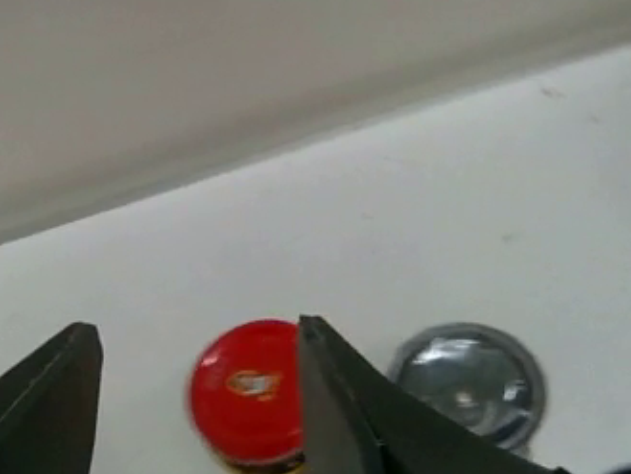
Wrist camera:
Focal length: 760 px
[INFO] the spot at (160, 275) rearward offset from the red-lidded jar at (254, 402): 23.0 centimeters.
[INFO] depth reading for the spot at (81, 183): 61.3 centimeters.
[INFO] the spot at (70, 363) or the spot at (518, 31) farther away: The spot at (518, 31).
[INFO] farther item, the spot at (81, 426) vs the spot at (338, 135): The spot at (338, 135).
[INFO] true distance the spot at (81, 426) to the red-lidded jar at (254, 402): 19.1 centimeters.
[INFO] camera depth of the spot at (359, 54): 57.9 centimeters.
